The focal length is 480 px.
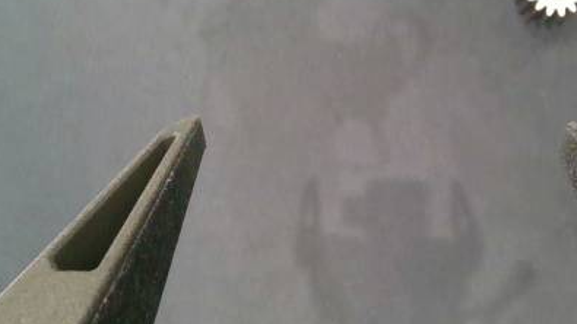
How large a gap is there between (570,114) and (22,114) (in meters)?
0.413

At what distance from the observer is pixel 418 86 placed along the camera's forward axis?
1.106ft

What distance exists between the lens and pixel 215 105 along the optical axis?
364 millimetres

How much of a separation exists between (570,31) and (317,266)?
0.824 feet

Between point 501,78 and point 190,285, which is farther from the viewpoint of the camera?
point 190,285

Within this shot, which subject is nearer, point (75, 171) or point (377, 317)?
point (377, 317)

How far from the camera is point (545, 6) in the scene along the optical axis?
0.297 meters

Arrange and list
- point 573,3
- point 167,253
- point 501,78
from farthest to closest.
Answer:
point 501,78 → point 573,3 → point 167,253

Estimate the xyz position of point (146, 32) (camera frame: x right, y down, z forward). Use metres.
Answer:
(-0.107, -0.099, 0.373)

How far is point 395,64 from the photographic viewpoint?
340mm

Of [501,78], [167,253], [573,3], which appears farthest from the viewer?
[501,78]

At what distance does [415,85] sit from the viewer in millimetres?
338

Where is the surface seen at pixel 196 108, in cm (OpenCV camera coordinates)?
(-6.8, -4.0, 36.7)

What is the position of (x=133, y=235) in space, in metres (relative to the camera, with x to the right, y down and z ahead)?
(-0.027, 0.013, 0.087)

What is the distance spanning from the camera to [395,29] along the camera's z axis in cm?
34.0

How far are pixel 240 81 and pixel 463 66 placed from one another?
16.6 cm

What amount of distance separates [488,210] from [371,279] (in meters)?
0.098

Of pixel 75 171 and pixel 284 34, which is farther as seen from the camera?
pixel 75 171

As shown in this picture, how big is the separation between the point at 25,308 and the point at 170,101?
308 mm

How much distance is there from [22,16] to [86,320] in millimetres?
389

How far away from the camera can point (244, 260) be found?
1.186 feet

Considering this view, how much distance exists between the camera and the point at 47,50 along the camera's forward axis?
1.271 ft

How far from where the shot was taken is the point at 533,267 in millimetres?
323
